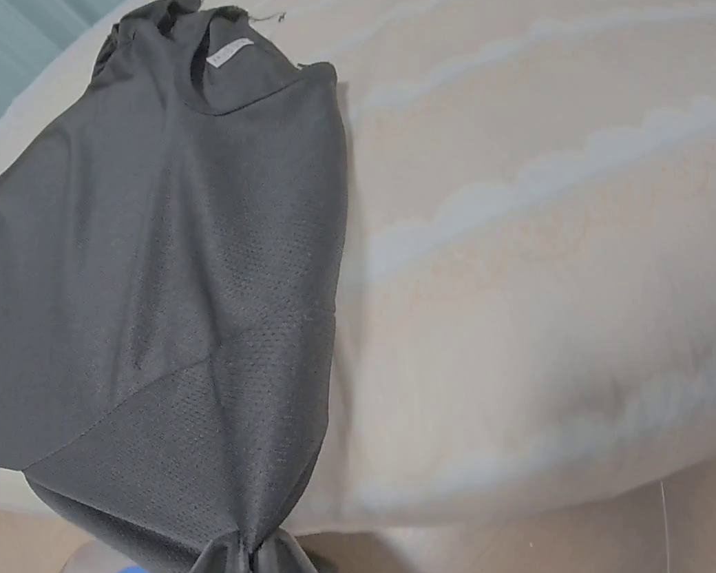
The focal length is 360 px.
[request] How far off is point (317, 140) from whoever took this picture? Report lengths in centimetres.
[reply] Somewhere near 13.9cm.
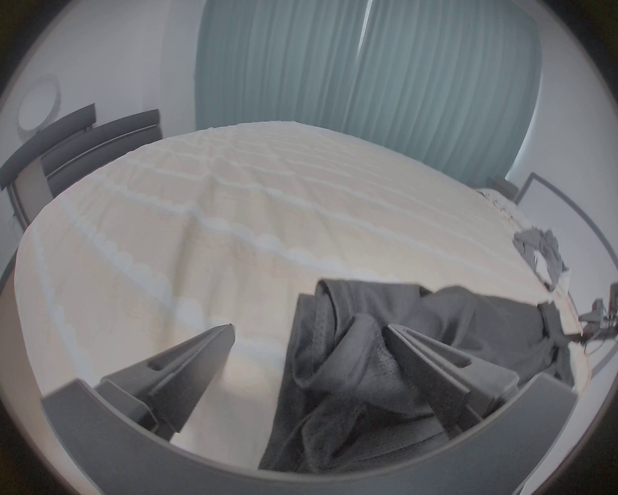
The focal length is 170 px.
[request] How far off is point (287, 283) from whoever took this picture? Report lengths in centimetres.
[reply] Somewhere near 11.5cm.
